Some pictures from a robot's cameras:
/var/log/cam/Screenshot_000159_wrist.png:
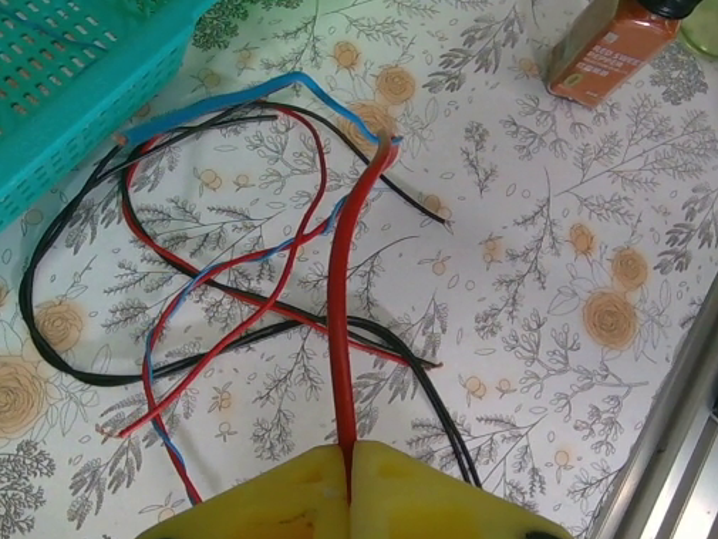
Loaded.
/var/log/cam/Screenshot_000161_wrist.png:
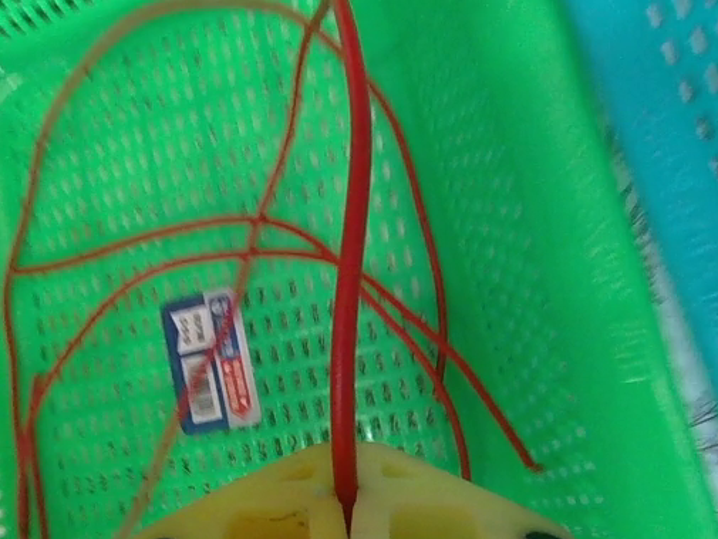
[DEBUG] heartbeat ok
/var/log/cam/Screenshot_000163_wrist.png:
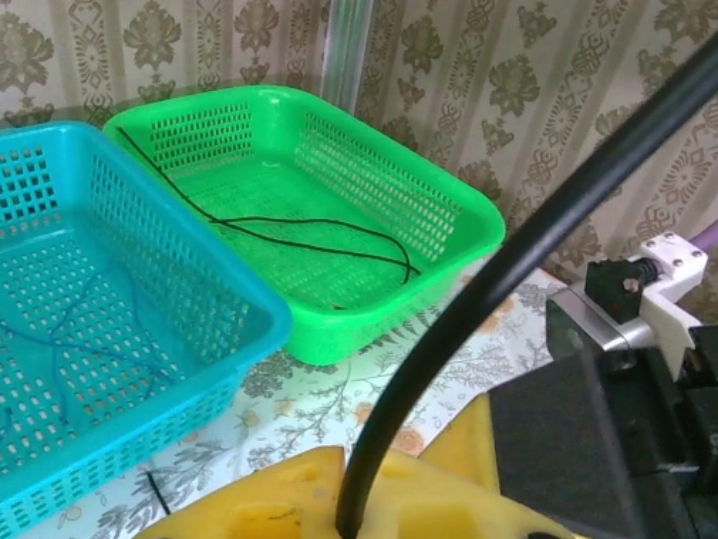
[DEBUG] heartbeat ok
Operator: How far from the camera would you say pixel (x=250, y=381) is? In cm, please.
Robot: 45.7cm
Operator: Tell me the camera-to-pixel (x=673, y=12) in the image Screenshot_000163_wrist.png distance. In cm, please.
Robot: 52.1cm
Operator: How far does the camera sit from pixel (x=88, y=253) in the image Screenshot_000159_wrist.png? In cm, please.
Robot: 30.5cm
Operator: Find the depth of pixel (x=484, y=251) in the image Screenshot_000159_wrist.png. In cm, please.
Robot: 36.1cm
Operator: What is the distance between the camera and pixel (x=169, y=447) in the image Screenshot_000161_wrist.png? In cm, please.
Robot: 22.2cm
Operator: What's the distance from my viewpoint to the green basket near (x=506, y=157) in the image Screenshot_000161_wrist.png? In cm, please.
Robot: 12.5cm
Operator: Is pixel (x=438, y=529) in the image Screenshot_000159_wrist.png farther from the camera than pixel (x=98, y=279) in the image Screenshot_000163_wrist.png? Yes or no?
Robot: No
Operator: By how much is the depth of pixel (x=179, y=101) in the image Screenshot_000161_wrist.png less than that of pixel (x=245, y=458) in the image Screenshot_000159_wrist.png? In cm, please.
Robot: 6.1cm
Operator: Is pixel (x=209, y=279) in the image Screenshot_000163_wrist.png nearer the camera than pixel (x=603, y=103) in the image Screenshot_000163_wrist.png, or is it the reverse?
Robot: Pixel (x=209, y=279) in the image Screenshot_000163_wrist.png
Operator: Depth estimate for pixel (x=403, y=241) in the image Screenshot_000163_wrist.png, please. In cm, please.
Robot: 62.4cm
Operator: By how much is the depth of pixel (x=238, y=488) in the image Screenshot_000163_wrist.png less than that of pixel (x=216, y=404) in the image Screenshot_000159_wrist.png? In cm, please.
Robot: 22.4cm
